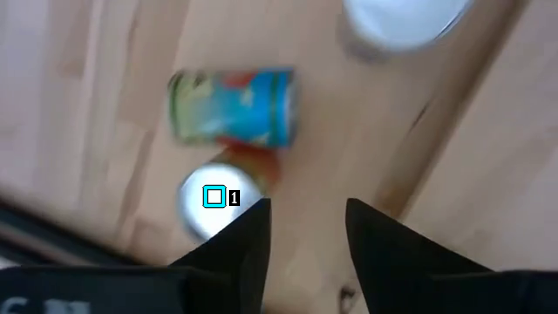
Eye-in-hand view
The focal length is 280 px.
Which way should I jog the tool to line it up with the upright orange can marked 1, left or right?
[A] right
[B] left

B

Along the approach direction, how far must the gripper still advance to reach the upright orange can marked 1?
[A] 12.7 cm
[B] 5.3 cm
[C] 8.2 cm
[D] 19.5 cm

C

